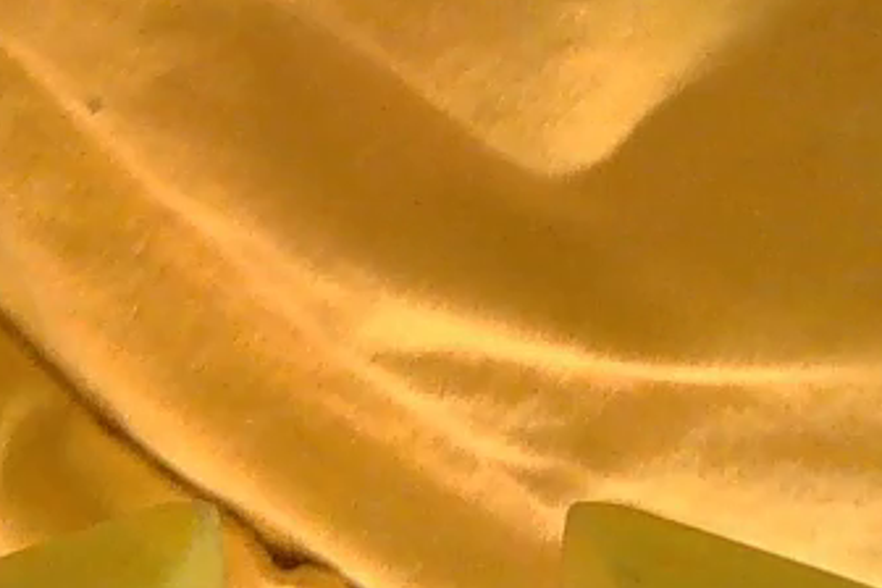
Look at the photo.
The camera sees the orange cloth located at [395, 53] at a depth of 0.106 m.
Per the wrist feed, pointing the jaws at the orange cloth needs a move up.
